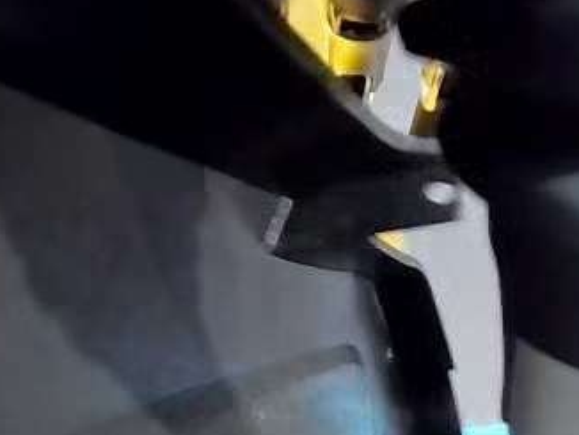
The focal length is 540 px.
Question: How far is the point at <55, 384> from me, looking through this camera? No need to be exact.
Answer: It's about 3 in away.

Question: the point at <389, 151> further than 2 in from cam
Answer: Yes

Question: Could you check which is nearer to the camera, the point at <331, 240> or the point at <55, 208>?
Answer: The point at <55, 208> is nearer.

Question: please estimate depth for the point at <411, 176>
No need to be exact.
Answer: Close to 4 in.

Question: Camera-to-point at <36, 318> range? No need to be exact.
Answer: It's about 3 in away.

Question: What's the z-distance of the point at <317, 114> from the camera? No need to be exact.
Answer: Around 3 in.

